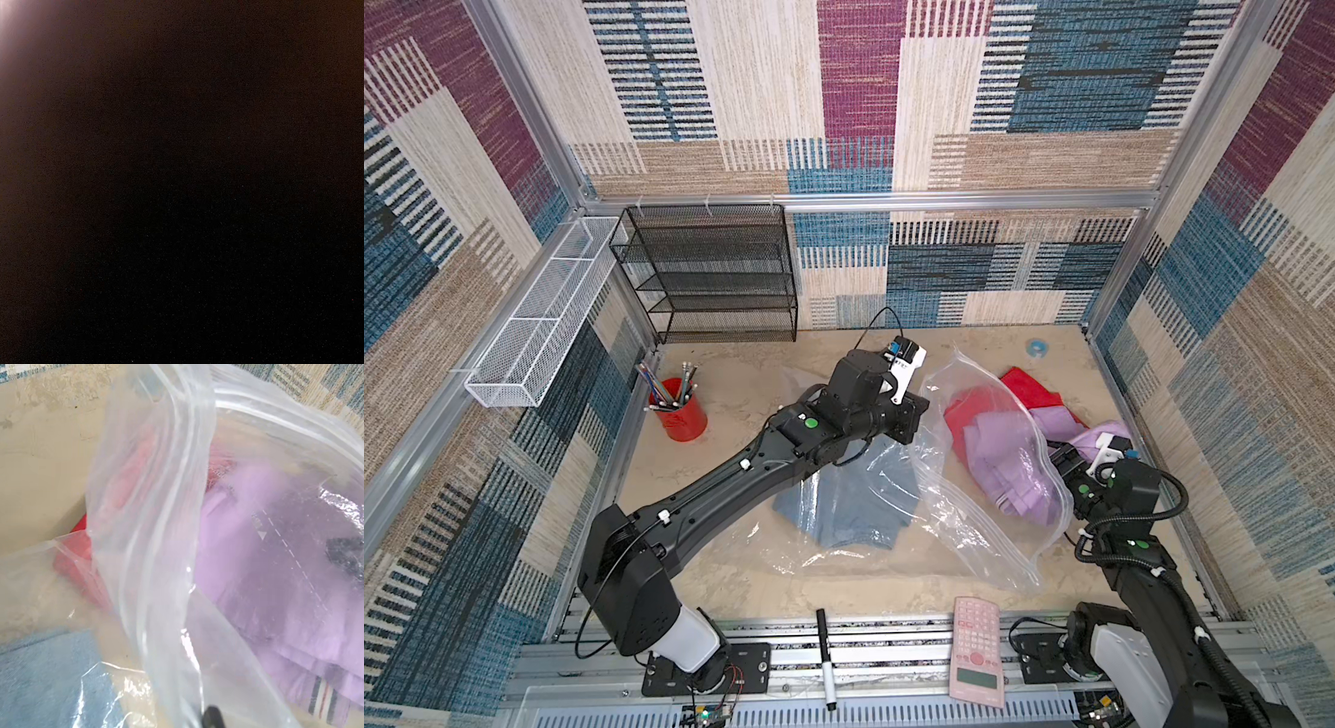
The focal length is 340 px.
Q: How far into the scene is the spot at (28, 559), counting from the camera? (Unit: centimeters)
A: 39.2
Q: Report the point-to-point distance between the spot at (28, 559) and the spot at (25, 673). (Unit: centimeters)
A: 13.1
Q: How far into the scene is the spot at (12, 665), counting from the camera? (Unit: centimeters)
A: 30.0
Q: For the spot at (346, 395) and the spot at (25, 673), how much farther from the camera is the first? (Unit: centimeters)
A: 23.6
